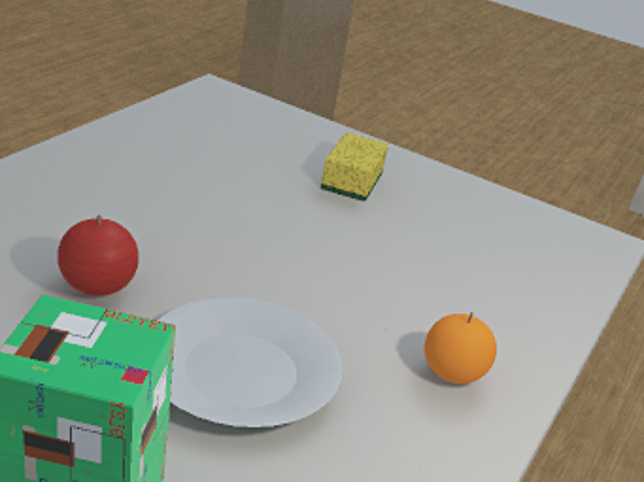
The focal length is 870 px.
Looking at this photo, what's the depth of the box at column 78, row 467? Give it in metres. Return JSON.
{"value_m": 0.411}
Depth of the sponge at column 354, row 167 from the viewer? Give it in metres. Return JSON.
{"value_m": 0.988}
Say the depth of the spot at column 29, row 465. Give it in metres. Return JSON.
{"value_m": 0.415}
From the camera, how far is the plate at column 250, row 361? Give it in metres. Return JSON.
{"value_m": 0.722}
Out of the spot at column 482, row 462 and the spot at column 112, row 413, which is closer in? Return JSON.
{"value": "spot at column 112, row 413"}
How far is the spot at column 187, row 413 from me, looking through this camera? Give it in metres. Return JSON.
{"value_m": 0.664}
